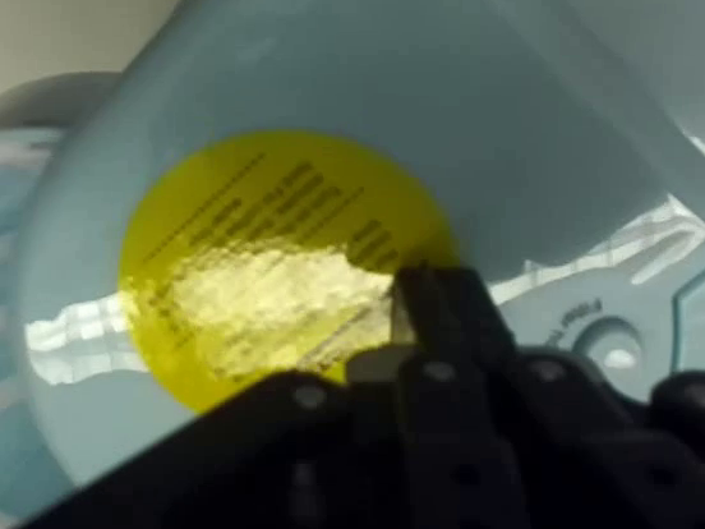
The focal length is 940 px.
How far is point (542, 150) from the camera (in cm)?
16.4
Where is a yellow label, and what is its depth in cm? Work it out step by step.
Location: (281, 222)
Edges: (120, 294), (446, 223)
Apparent span = √((446 − 120)² + (294 − 223)²) = 334 px
Physical span ≈ 6.4 cm
Depth = focal length × physical span ÷ apparent span = 940 × 6.4 ÷ 334 = 18.0 cm
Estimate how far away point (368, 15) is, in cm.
15.8
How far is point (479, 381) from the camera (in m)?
0.126
